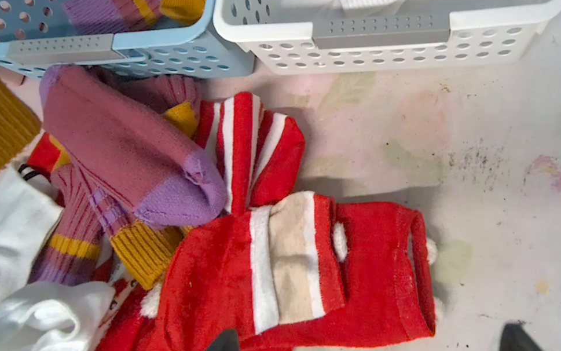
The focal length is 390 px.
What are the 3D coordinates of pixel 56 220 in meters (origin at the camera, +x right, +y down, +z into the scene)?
(-0.166, 0.028, 0.349)

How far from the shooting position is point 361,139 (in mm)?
292

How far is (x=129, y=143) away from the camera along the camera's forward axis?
30.3 cm

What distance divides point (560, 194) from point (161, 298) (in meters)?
0.272

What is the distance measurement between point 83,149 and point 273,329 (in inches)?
7.05

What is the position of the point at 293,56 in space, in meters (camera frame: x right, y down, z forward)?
(0.011, -0.080, 0.279)

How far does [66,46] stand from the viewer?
284 mm

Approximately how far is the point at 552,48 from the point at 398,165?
0.471ft

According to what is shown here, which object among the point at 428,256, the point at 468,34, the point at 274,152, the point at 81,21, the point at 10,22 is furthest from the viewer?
the point at 81,21

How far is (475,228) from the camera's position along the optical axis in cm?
25.4

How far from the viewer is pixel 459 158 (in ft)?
0.866

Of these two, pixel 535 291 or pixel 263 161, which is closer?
pixel 535 291

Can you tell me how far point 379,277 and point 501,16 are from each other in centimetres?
16.8

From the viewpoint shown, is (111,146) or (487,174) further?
(111,146)

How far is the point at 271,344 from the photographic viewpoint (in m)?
0.271

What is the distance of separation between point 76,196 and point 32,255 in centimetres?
4.8

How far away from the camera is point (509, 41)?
223 millimetres

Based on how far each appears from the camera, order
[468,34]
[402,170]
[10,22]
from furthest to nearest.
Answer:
1. [10,22]
2. [402,170]
3. [468,34]

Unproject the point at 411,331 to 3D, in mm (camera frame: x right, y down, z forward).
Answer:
(82, 88, 241)

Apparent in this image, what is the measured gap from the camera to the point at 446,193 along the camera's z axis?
0.865ft

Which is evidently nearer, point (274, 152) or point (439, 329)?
point (439, 329)

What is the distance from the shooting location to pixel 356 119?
296mm

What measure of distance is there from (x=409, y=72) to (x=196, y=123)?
0.170 m
